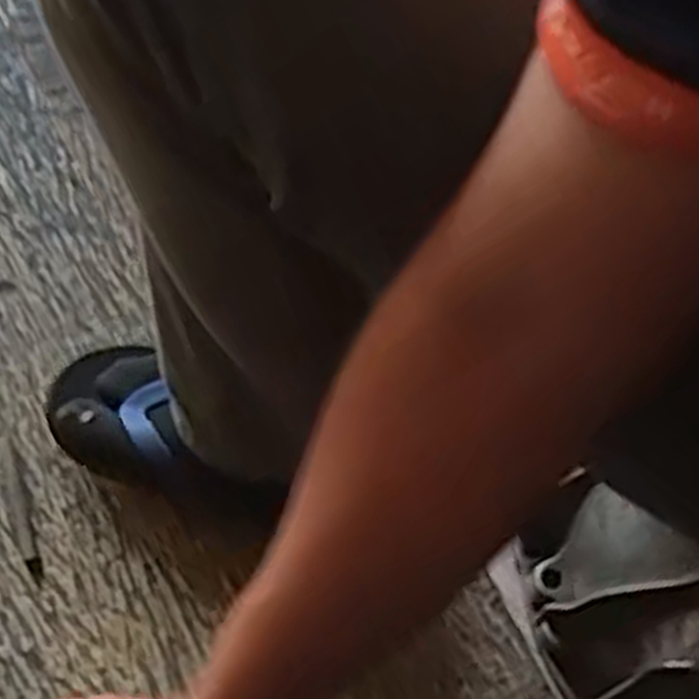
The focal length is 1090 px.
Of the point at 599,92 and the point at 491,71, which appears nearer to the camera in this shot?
the point at 599,92

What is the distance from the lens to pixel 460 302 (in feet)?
1.169

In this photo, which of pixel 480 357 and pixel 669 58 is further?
pixel 480 357

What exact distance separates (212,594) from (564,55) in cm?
48.6

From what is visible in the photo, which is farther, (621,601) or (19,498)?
(19,498)

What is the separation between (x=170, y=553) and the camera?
718mm

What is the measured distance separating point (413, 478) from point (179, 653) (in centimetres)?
36.2

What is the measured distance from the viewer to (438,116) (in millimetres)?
390

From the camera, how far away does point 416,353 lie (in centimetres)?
36.4

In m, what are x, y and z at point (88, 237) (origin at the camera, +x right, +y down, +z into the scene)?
(-0.200, -0.085, 0.838)

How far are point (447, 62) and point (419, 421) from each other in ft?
0.395

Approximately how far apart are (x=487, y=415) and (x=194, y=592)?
0.392 metres

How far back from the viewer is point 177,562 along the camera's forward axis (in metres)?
0.714

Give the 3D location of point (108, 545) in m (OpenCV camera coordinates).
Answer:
(-0.161, 0.131, 0.714)

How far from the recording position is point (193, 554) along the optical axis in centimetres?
71.9

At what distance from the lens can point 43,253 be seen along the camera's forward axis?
32.63 inches

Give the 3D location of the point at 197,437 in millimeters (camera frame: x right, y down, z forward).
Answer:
(-85, 49, 607)

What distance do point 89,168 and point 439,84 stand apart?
54.1 cm

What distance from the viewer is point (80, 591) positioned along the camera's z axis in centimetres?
69.5

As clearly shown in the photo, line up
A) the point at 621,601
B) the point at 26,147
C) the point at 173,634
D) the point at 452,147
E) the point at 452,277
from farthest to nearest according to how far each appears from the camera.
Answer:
the point at 26,147
the point at 173,634
the point at 621,601
the point at 452,147
the point at 452,277

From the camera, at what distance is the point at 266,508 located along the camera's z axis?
2.456ft

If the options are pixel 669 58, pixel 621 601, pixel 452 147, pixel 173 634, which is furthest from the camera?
pixel 173 634

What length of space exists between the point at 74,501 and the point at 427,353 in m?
0.436
